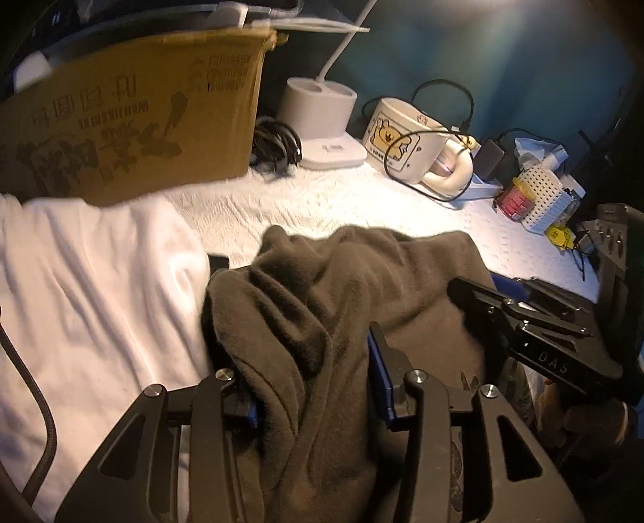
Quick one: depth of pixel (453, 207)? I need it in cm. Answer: 28.9
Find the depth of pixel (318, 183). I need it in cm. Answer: 23.0
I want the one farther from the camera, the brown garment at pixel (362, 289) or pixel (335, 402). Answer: brown garment at pixel (362, 289)
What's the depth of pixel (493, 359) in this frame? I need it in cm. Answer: 13.5
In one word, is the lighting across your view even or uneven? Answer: Uneven
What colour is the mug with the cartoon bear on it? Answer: Mostly white
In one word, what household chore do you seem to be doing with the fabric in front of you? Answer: Folding
